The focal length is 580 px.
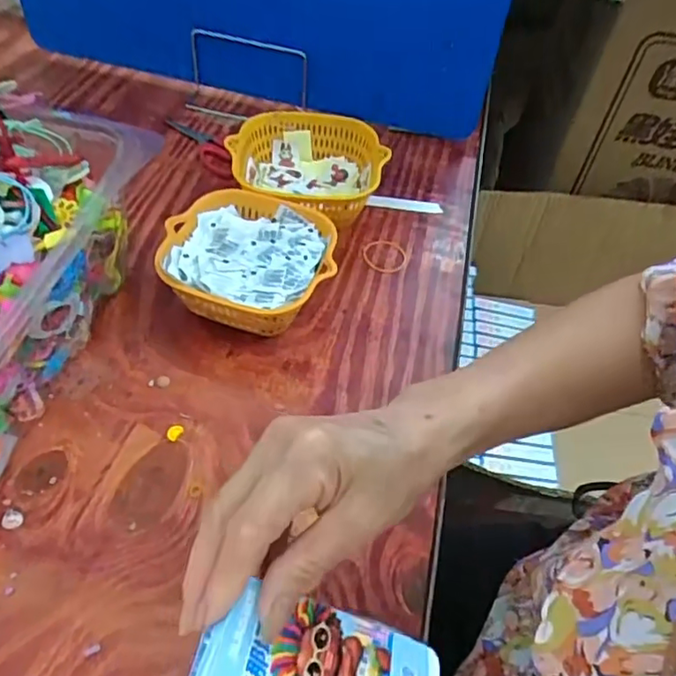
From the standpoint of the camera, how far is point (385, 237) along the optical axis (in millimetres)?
609

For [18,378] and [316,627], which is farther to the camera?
[18,378]

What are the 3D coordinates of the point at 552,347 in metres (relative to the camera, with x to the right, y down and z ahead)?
(0.129, 0.006, 0.348)

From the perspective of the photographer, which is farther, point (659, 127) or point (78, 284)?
point (659, 127)

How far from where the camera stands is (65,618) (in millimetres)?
361

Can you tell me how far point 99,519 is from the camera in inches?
15.89

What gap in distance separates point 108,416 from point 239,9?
1.476 ft

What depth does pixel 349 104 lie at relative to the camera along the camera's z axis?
0.822m

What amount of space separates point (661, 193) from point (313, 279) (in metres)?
0.669

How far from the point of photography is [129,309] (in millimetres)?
525

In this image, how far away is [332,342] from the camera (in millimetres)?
521

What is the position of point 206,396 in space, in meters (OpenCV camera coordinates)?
(-0.107, 0.048, 0.474)

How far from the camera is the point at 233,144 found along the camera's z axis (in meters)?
0.582

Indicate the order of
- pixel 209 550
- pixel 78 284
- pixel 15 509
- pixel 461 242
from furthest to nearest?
1. pixel 461 242
2. pixel 78 284
3. pixel 15 509
4. pixel 209 550

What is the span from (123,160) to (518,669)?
46.1cm

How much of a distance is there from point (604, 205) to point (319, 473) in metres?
0.766

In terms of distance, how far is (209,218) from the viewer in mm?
540

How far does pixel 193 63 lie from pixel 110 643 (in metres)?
0.696

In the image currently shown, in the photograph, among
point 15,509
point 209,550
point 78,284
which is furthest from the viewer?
point 78,284

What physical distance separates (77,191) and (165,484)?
0.242 m

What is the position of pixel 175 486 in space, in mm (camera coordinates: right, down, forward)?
(-119, 109, 425)

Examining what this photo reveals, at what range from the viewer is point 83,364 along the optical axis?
0.482m

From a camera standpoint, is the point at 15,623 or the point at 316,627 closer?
the point at 316,627
